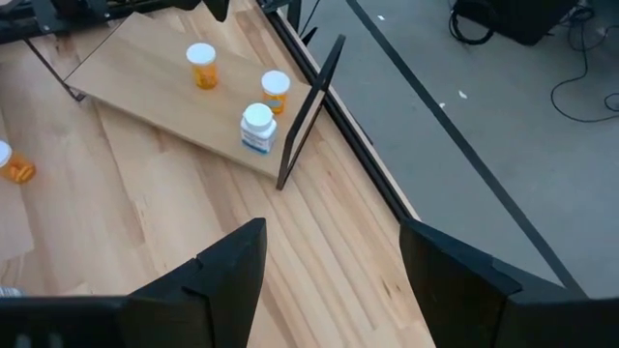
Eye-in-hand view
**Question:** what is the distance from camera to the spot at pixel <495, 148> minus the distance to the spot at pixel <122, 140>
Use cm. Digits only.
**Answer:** 121

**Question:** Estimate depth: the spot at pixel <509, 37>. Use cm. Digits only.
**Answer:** 212

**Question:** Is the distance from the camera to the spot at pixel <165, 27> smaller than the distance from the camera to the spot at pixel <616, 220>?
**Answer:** yes

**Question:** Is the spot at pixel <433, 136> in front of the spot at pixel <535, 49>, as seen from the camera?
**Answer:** yes

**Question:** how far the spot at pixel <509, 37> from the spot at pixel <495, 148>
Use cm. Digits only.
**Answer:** 92

